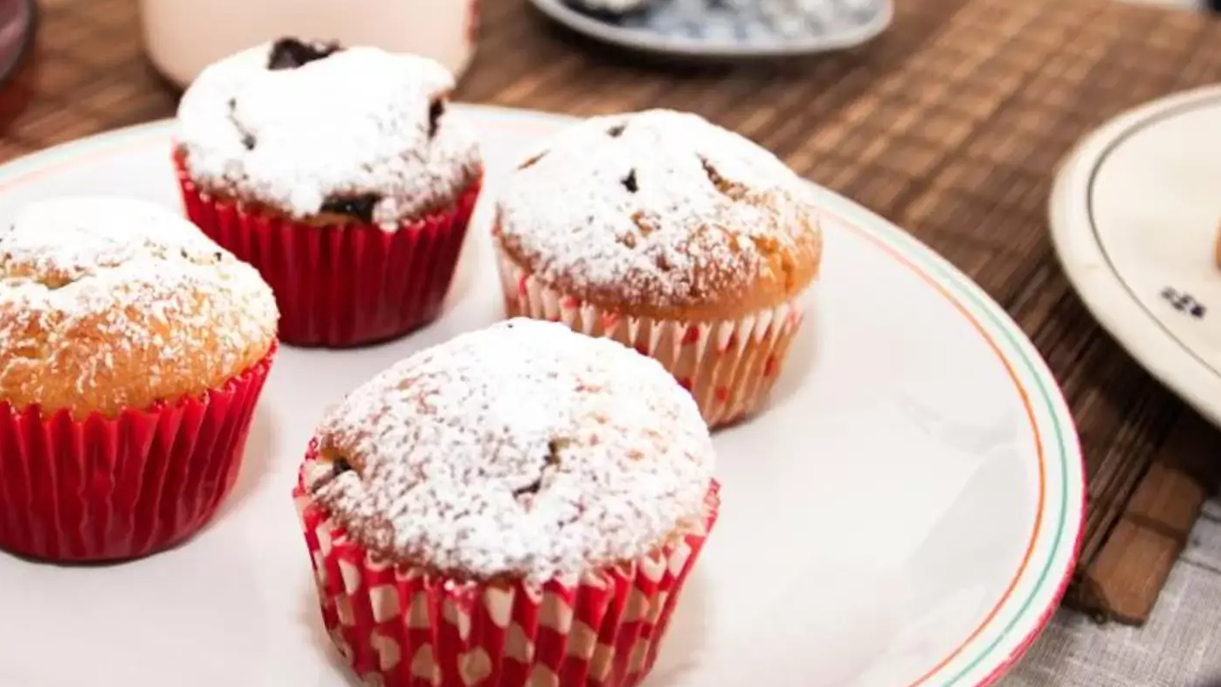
the spot at pixel (291,12) further from lens than the muffin with powdered sugar located at (506,523) yes
Who's farther from the camera here, the spot at pixel (678,37) or the spot at pixel (188,347)? spot at pixel (678,37)
Tell which is farther away: the spot at pixel (407,96) or the white plate with red rim located at (243,658). spot at pixel (407,96)
how far away is the red cupcake liner located at (495,632) from the camera in this shot
Use cm. Digits only. 36.9
Measure how far the spot at pixel (291,12) and the red cupcake liner located at (495,632) are from each other. Use cm. Digits only. 24.7
What's the spatial distance between the muffin with powdered sugar located at (506,523) and the spot at pixel (407,96) (cm)? Digits only. 14.6
Calculate the distance from the spot at pixel (678,37) to the white plate with red rim located at (243,658). Use cm. Digits only. 30.3
